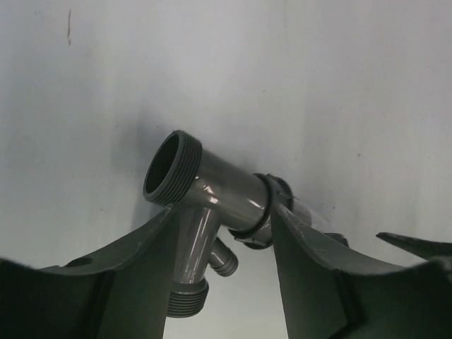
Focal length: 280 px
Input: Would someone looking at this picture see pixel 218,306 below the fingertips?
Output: Yep.
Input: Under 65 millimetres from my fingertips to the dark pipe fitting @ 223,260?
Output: Nope.
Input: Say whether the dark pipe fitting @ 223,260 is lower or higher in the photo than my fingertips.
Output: Lower.
